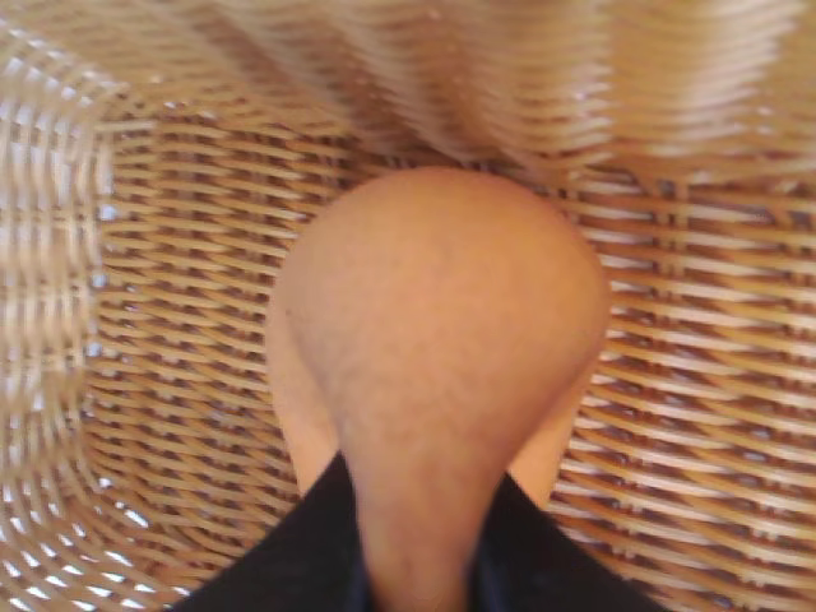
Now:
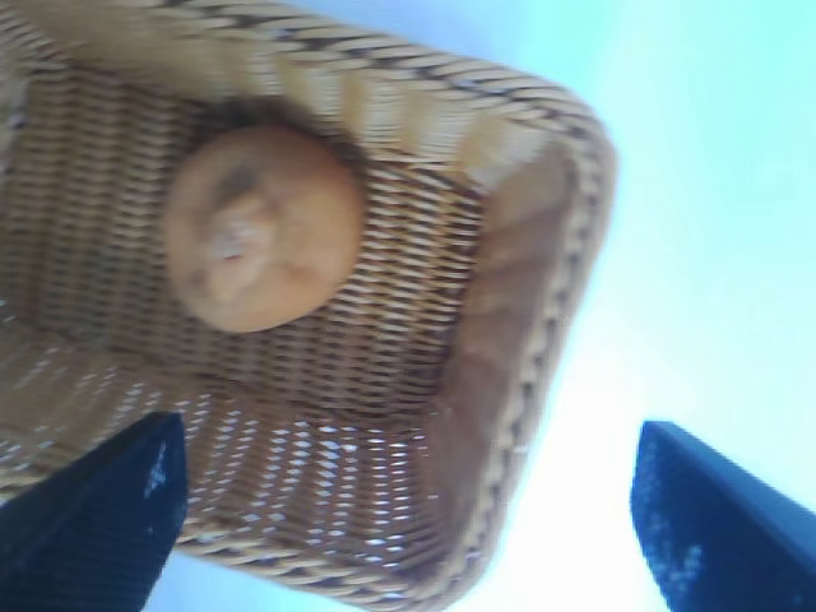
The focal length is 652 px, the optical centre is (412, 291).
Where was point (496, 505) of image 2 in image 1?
out of view
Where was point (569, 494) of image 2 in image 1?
out of view
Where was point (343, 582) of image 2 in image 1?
out of view
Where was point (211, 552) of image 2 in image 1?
out of view
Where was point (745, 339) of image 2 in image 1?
out of view
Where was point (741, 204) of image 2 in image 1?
out of view
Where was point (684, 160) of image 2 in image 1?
out of view
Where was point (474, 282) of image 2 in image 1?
out of view
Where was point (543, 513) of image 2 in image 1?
out of view
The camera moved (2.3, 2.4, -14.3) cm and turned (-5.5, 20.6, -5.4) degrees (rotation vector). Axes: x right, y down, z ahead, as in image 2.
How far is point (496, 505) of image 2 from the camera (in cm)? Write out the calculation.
Match in image 1: out of view, so can't triangulate
Depth ≈ 23.5 cm
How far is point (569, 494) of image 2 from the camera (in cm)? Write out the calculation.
Match in image 1: out of view, so can't triangulate
Depth ≈ 32.2 cm
